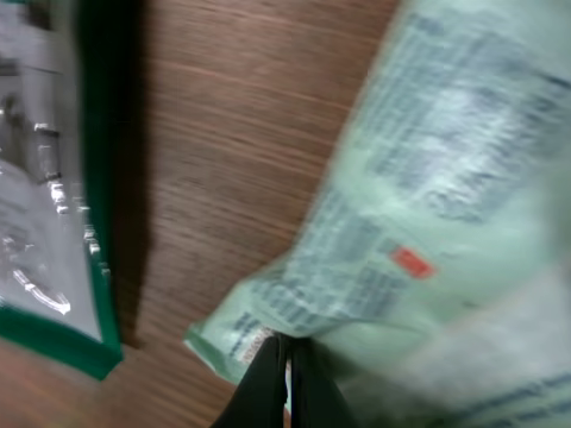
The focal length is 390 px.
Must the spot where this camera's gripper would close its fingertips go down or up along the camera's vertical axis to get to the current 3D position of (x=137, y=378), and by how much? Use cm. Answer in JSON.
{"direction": "down", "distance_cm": 3.3}

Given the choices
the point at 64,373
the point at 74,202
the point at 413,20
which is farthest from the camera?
the point at 64,373

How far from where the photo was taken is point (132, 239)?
0.129 metres

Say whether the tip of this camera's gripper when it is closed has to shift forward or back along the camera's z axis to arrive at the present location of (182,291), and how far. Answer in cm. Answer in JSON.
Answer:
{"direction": "forward", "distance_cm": 3.5}

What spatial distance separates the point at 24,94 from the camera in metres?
0.101

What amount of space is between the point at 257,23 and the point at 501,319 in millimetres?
84

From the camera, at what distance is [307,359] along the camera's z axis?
0.078 meters

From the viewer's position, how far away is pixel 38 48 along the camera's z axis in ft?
0.295

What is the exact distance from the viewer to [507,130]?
2.65 inches

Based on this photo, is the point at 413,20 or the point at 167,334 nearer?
the point at 413,20

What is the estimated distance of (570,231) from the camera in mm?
70

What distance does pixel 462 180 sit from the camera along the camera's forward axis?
7.2 centimetres

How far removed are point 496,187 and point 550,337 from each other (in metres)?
0.034

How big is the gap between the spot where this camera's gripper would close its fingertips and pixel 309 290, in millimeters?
18

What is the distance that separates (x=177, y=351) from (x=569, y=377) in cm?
11.9

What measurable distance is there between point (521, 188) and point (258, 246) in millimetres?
68

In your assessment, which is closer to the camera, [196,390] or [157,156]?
[157,156]

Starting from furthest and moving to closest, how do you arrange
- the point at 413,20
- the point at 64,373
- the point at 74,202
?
the point at 64,373, the point at 74,202, the point at 413,20

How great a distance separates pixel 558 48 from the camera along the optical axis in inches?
2.48

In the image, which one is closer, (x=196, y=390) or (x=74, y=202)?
(x=74, y=202)

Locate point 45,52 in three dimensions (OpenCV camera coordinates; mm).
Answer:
(-56, -38, 90)

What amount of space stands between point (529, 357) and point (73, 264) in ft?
0.424

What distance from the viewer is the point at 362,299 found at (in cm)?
8.7

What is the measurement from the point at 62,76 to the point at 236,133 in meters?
0.043

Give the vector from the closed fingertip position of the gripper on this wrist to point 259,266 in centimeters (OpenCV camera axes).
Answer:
(-0.8, -1.9, 2.0)

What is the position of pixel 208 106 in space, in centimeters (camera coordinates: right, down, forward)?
(-2.0, -2.8, 10.1)

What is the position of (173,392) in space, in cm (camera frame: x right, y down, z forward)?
(-4.5, 7.2, 15.4)
